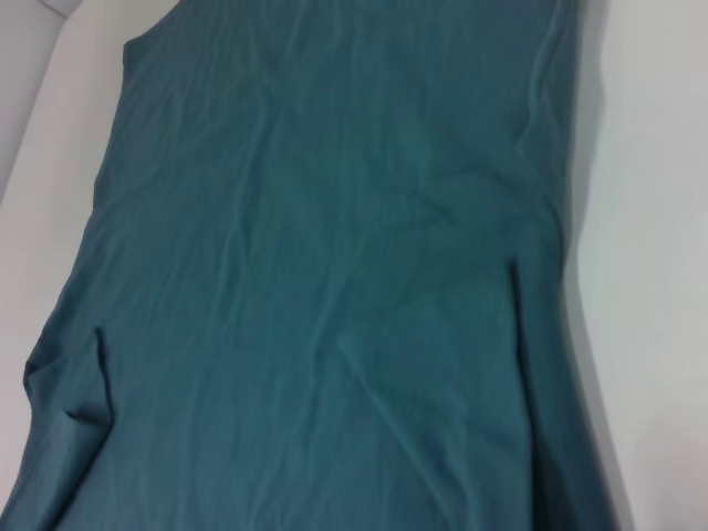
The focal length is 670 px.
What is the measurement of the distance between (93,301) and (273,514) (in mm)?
330

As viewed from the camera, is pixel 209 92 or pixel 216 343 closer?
pixel 216 343

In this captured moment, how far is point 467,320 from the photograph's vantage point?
0.28 meters

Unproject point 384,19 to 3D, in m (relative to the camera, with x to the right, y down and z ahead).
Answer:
(0.015, -0.155, 0.421)

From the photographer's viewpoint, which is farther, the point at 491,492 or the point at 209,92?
the point at 209,92

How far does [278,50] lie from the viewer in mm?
512

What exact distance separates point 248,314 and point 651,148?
0.792ft

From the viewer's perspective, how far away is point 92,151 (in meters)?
0.76

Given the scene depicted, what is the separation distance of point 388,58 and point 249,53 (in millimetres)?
190

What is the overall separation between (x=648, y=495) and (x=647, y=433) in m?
0.02

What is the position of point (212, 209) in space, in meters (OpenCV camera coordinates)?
(-0.107, -0.043, 0.489)

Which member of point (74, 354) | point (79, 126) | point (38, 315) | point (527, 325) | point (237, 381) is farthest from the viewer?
point (79, 126)

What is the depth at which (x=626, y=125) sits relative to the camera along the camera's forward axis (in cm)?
26.6

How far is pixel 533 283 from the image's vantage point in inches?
10.43

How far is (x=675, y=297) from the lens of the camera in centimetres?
22.5

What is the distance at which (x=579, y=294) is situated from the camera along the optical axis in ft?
0.82

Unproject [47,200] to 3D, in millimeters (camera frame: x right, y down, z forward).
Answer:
(-375, -81, 810)

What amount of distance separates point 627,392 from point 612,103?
12.0cm

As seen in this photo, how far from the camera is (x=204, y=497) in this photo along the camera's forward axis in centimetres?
36.0

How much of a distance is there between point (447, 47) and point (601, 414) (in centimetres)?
21.9

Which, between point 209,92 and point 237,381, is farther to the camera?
point 209,92

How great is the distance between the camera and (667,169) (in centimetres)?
24.6

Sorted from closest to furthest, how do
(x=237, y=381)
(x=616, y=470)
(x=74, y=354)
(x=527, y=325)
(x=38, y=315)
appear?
(x=616, y=470)
(x=527, y=325)
(x=237, y=381)
(x=74, y=354)
(x=38, y=315)
